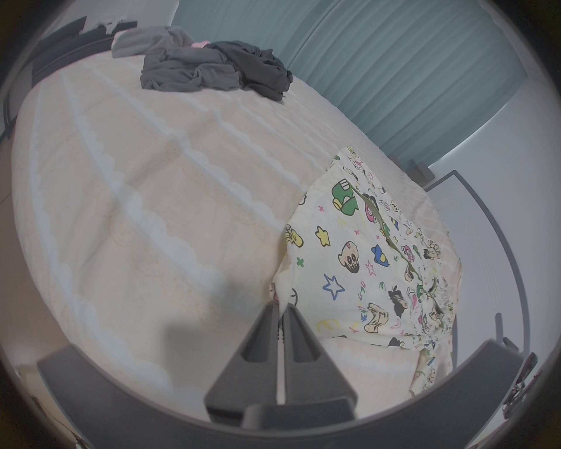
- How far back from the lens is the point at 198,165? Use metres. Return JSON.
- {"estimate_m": 0.130}
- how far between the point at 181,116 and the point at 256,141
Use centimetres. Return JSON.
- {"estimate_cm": 10.7}
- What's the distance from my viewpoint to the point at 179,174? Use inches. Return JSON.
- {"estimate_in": 4.5}
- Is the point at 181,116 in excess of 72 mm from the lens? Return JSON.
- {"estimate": true}
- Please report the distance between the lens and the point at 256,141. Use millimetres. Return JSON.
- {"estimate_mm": 194}
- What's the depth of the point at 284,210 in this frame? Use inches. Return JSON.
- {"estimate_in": 6.2}
